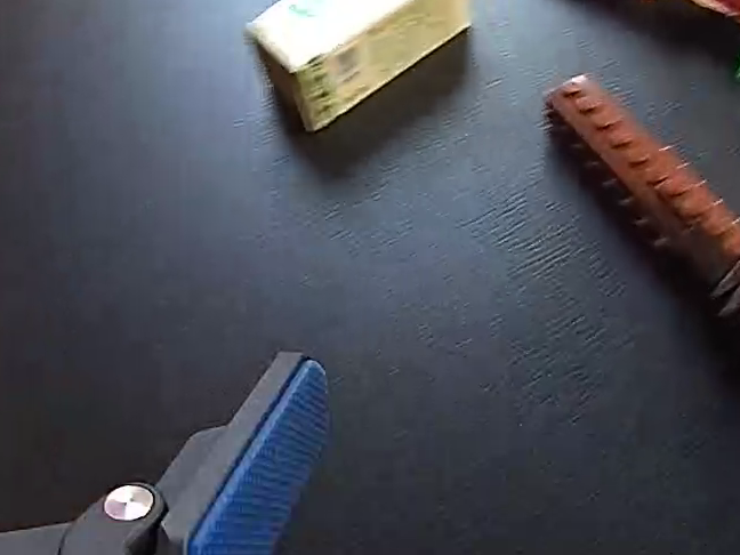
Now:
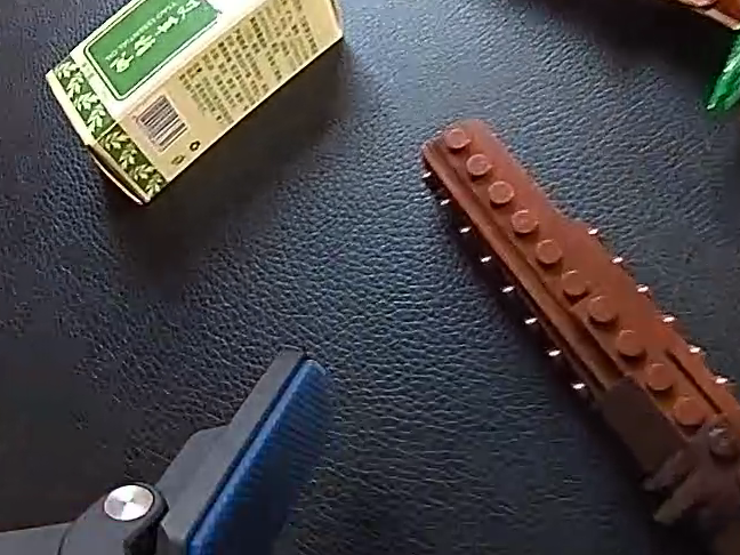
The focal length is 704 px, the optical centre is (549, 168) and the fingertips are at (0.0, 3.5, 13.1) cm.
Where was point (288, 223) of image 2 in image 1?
[446, 145]
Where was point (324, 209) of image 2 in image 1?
[473, 137]
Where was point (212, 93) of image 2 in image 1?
[383, 50]
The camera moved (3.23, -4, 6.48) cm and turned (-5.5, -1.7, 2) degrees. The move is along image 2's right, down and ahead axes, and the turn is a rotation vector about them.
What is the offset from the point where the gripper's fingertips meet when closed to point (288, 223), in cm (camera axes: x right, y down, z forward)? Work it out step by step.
Same point in image 1: (446, 145)
Lens distortion: small
With the camera's turn undone = (446, 145) rotated by (5.5, 1.7, -2) degrees = (465, 80)
Disparity in x = 465 - 288 = 177 px
Pixels from centre = 465 - 549 = -84 px
Depth = (focal length * move right - pixels from centre * move ahead) / disparity = (704 * 3.23 - (-84) * 6.48) / 177 = (2273.92 - (-544.32)) / 177 = 2818.24 / 177 = 15.9 cm
Right of the camera: about -6.2 cm
Down from the camera: about 1.3 cm
Offset = (right, down, depth) - fingertips = (-6.2, 1.3, 15.9) - (0.0, 3.5, 13.1) = (-6.2, -2.2, 2.8) cm
If I closed now, would that point be between the fingertips? no
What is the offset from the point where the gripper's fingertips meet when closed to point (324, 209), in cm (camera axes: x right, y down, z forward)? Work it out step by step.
Same point in image 1: (473, 137)
Lens distortion: small
With the camera's turn undone = (473, 137) rotated by (5.5, 1.7, -2) degrees = (491, 71)
Disparity in x = 491 - 324 = 167 px
Pixels from centre = 491 - 549 = -58 px
Depth = (focal length * move right - pixels from centre * move ahead) / disparity = (704 * 3.23 - (-58) * 6.48) / 167 = (2273.92 - (-375.84)) / 167 = 2649.76 / 167 = 15.9 cm
Right of the camera: about -5.3 cm
Down from the camera: about 1.0 cm
Offset = (right, down, depth) - fingertips = (-5.3, 1.0, 15.9) - (0.0, 3.5, 13.1) = (-5.3, -2.5, 2.8) cm
If I closed now, would that point be between the fingertips? no
